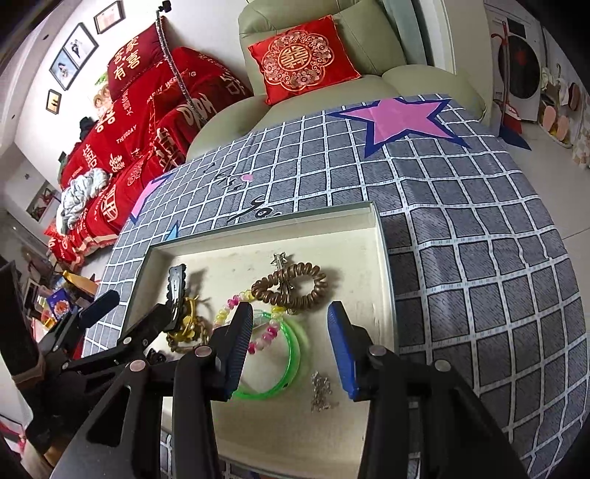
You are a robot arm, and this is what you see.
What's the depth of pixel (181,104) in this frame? 0.803 m
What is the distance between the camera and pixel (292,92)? 0.740 m
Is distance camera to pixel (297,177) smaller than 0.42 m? yes
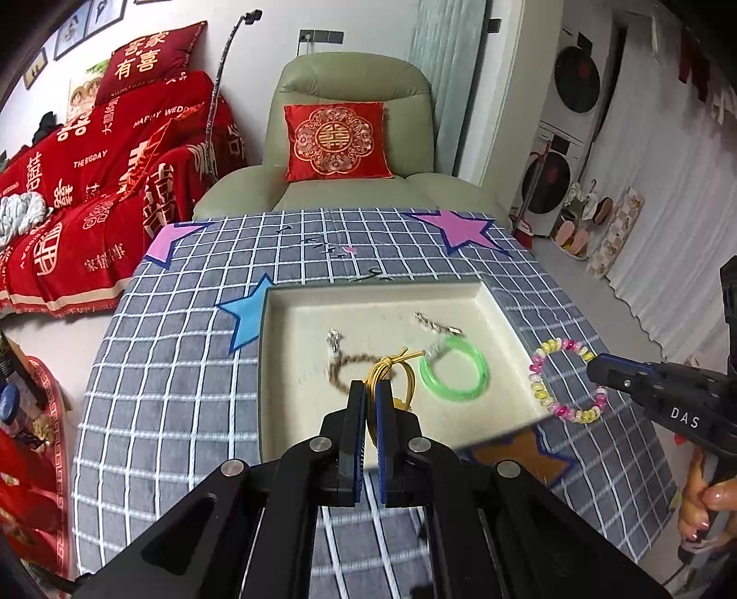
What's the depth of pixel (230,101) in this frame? 1.137 m
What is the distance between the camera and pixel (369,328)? 0.332 m
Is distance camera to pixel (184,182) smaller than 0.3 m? no
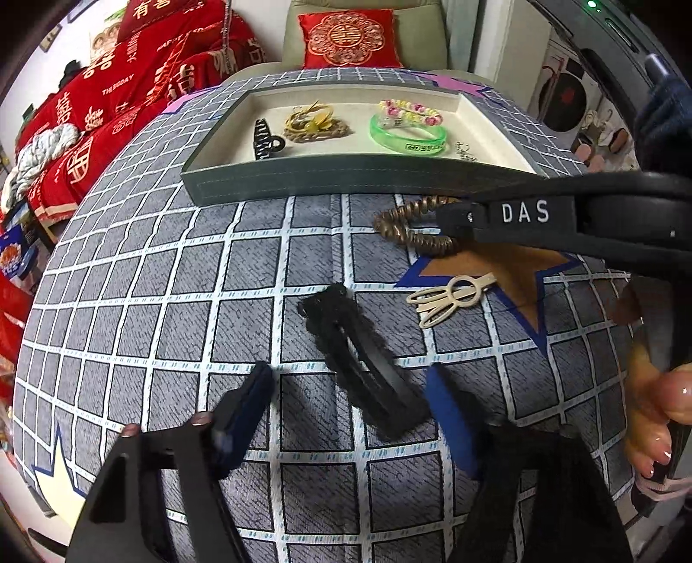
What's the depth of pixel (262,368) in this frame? 0.105 m
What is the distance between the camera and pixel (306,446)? 0.105 m
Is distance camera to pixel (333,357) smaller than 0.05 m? no
